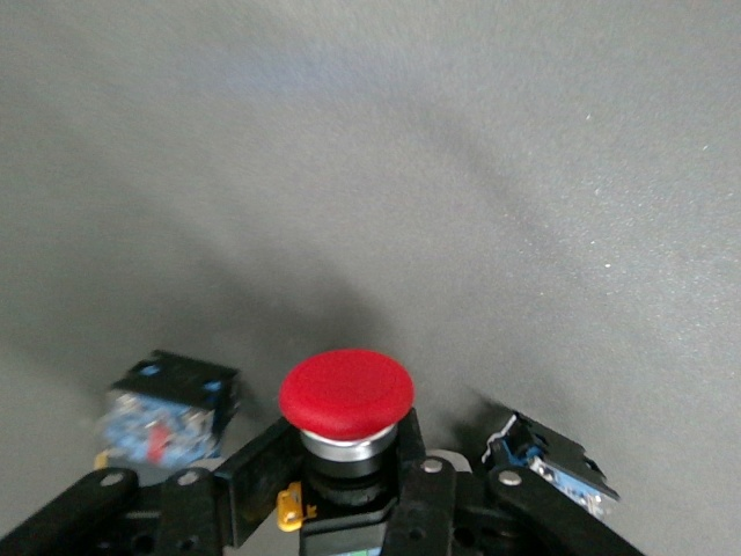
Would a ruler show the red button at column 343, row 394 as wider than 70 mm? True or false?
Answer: false
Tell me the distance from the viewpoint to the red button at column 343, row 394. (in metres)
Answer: Estimated at 0.126 m.
